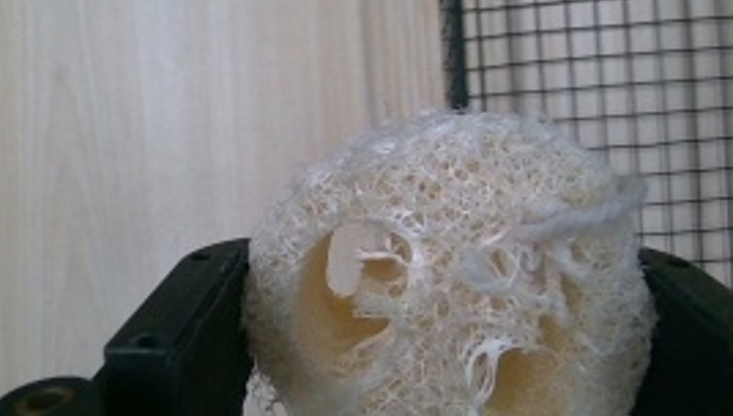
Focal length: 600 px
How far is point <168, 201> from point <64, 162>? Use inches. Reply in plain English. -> The segment joining point <168, 201> and point <64, 162> has a length of 2.0 inches.
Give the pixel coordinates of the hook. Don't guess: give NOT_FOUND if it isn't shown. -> NOT_FOUND
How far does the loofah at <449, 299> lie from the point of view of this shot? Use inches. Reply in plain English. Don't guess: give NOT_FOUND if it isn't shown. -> The photo places the loofah at <449, 299> at a depth of 2.8 inches.
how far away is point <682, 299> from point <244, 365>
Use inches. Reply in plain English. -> The distance separating point <244, 365> and point <682, 299> is roughly 2.4 inches.
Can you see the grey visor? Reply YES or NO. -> NO.
